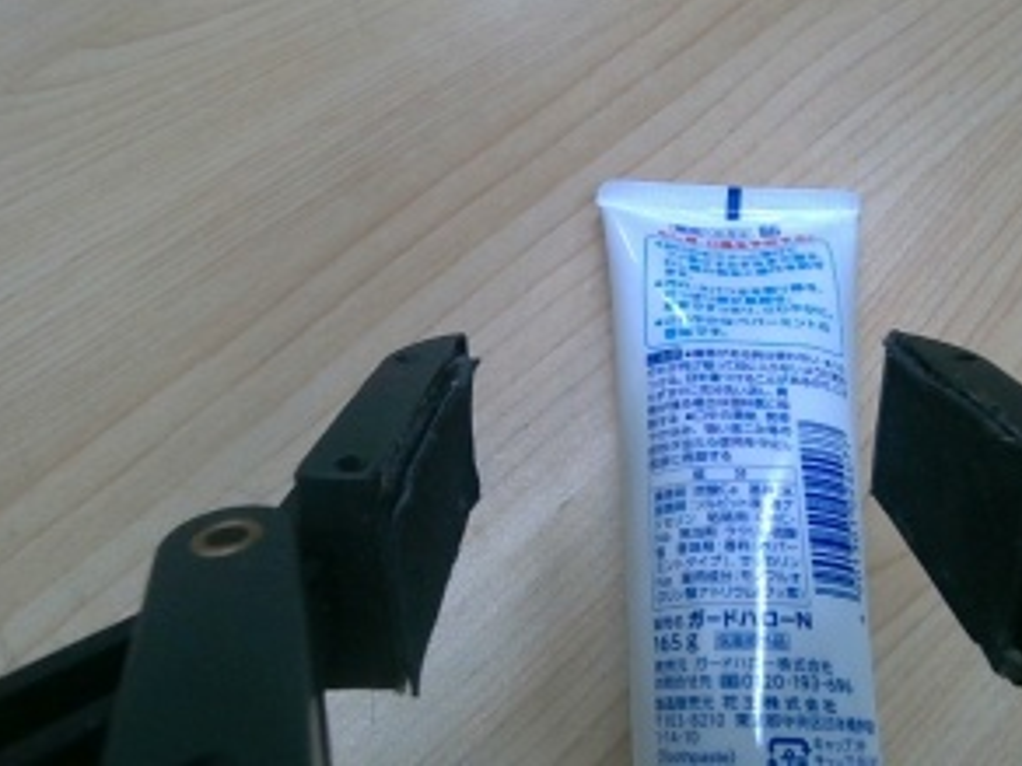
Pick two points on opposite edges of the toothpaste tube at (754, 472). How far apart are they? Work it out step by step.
Actual span ≈ 4.2 cm
Edge pixels: (628, 478), (855, 469)
Span in pixels = √((855 - 628)² + (478 - 469)²) = 227 px
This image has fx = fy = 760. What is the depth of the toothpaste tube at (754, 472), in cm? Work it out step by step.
Distance = focal length · actual span / span in pixels = 760 · 4.2 / 227 = 14.1 cm
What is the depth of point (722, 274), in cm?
16.6
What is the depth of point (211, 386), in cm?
17.4
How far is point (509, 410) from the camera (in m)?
0.171
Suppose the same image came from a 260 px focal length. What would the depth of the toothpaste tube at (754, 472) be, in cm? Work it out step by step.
Distance = focal length · actual span / span in pixels = 260 · 4.2 / 227 = 4.8 cm
